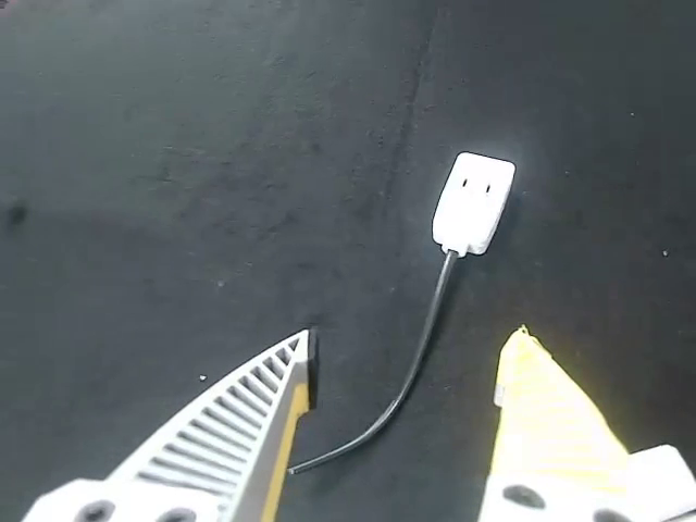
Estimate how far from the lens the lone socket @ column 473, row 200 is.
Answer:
24.0 cm
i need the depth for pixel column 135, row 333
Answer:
25.4 cm
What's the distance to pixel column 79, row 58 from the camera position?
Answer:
34.2 cm
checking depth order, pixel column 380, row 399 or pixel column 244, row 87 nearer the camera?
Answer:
pixel column 380, row 399
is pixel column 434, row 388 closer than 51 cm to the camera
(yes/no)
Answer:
yes
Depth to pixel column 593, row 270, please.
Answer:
23.3 cm
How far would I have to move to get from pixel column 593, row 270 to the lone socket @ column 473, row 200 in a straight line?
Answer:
6.4 cm
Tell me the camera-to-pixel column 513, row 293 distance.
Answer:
23.5 cm
